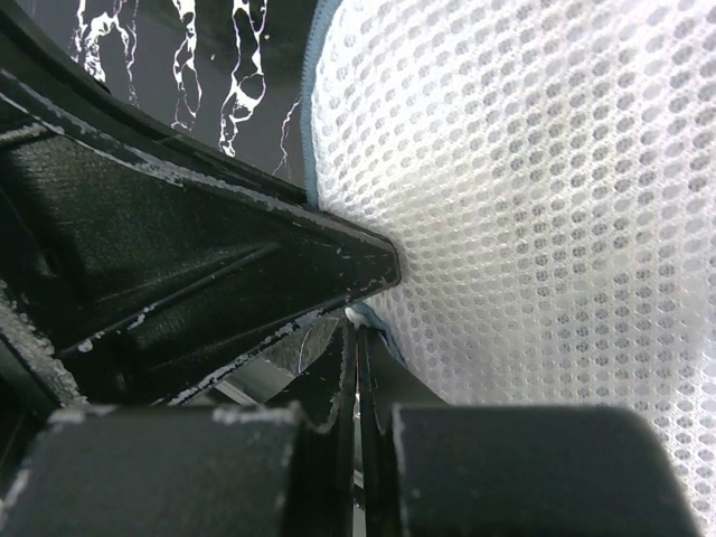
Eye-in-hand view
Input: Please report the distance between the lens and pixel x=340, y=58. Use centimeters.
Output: Pixel x=340, y=58 sits about 9.4 cm away.
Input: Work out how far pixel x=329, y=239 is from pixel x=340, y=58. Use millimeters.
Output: It's about 40 mm.
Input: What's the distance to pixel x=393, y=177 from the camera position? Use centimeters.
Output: The camera is 10.1 cm from pixel x=393, y=177.
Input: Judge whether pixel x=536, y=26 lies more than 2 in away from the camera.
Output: yes
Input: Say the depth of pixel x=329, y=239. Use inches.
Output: Close to 4.0 in.
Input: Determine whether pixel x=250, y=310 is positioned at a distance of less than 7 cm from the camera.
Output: no
